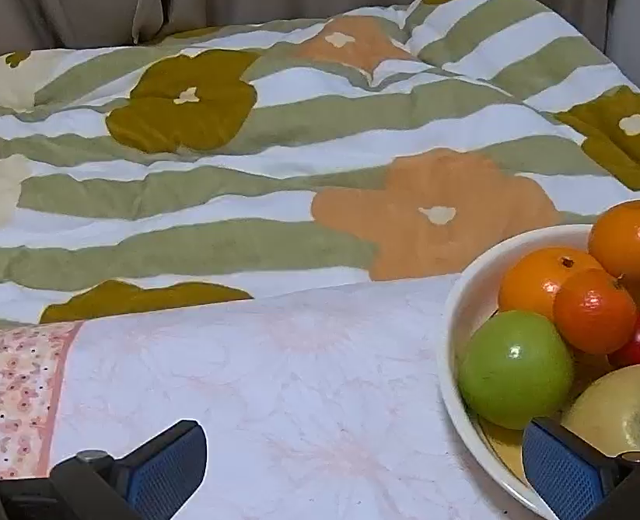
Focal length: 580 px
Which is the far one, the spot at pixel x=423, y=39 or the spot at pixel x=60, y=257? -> the spot at pixel x=423, y=39
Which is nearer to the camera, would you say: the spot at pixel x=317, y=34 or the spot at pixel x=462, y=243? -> the spot at pixel x=462, y=243
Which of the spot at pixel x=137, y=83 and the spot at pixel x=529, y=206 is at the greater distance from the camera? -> the spot at pixel x=137, y=83
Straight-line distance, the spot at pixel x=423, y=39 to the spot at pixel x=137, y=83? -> 54.6 cm
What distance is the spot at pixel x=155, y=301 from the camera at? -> 60.6 cm
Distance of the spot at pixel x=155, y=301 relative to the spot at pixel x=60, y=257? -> 18.3 cm
